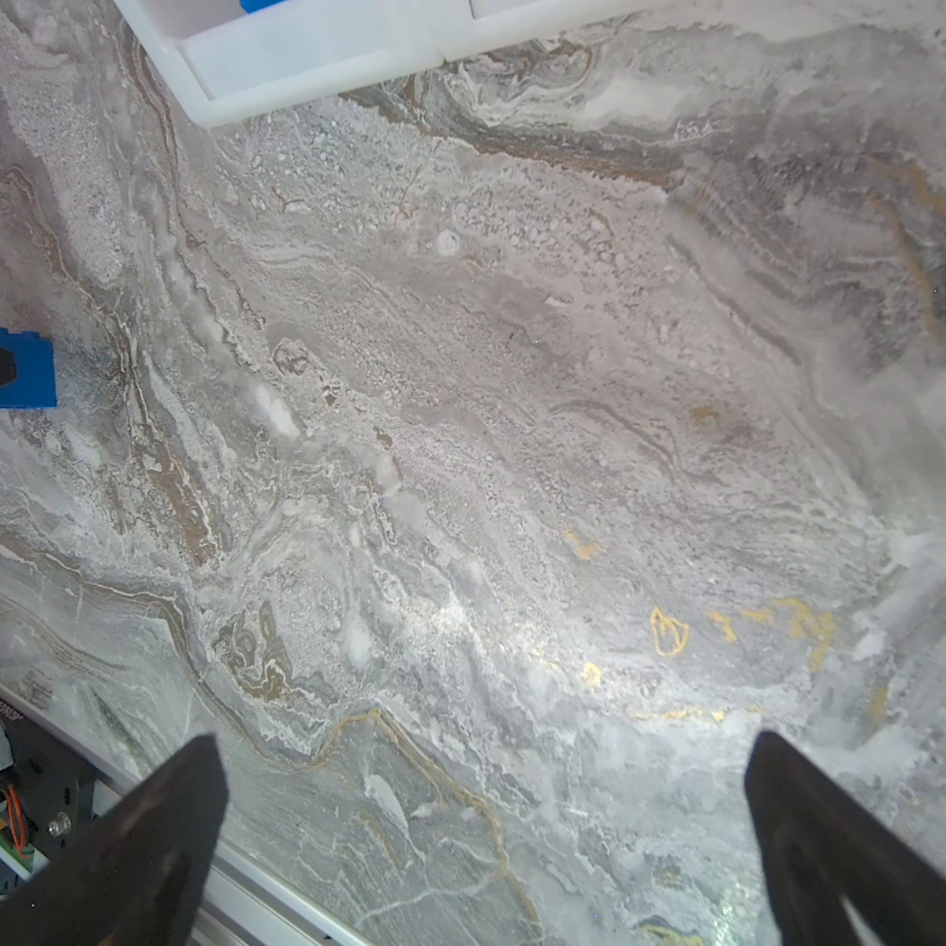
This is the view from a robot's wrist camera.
### How long is a straight line from the fingertips to the blue lego at <27, 392>?
A. 57 centimetres
B. 36 centimetres
C. 141 centimetres
D. 89 centimetres
B.

